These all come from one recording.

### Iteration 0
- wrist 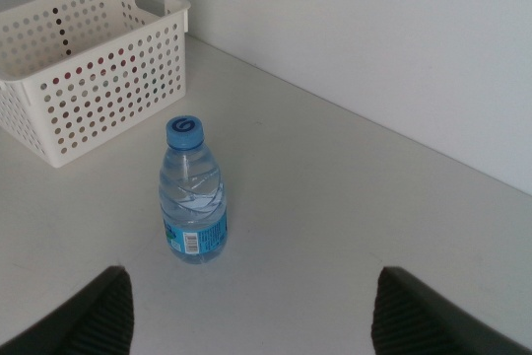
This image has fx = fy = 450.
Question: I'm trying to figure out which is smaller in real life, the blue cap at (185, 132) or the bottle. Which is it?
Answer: The blue cap

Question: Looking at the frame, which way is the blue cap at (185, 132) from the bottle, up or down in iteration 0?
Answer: Up


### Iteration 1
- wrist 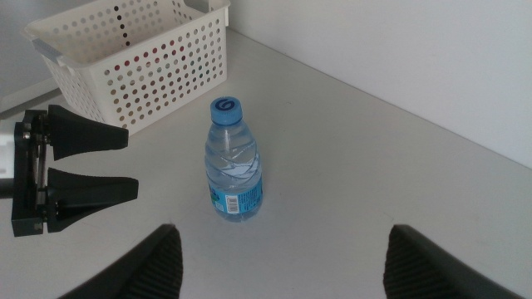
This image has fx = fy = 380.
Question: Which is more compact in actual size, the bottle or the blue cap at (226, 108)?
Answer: The blue cap

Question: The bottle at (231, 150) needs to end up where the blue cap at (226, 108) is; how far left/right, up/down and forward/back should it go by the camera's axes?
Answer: Left by 0.4 cm, up by 4.3 cm, back by 1.6 cm

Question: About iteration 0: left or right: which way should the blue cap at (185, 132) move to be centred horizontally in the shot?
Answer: Right

